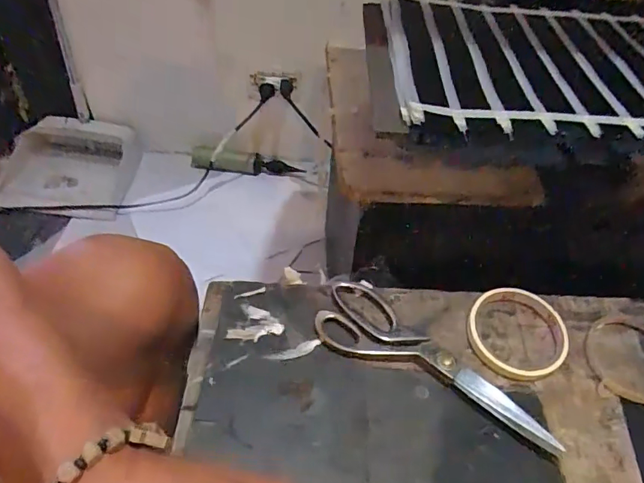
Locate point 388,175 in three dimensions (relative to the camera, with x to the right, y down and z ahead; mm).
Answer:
(76, -74, 535)

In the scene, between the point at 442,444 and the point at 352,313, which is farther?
the point at 352,313

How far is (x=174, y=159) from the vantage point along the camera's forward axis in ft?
3.870

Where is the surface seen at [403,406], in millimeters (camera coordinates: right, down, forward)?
(68, 138, 397)

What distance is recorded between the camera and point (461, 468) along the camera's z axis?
0.371m

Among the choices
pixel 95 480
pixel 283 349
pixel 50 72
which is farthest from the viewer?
pixel 50 72

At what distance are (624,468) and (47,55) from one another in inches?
47.53

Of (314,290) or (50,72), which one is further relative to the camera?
(50,72)

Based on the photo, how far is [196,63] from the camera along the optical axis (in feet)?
3.358

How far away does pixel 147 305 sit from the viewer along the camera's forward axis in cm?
39.0

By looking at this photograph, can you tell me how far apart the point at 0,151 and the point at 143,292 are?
107.6 centimetres

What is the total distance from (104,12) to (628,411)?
119.3 centimetres

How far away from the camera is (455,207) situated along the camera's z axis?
53.7 cm

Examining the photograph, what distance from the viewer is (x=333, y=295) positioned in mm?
458

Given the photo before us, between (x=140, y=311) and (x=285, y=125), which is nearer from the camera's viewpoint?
(x=140, y=311)

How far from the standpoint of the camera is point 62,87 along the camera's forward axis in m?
1.073

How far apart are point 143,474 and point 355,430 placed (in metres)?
0.204

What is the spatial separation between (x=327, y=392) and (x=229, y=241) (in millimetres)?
718

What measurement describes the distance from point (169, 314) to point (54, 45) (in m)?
0.889

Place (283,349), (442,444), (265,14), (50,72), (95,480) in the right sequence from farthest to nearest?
(50,72)
(265,14)
(283,349)
(442,444)
(95,480)

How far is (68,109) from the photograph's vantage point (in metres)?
1.107

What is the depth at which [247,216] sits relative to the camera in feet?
3.626

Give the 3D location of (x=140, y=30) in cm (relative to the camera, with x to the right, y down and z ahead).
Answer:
(-39.8, -46.3, 103.6)
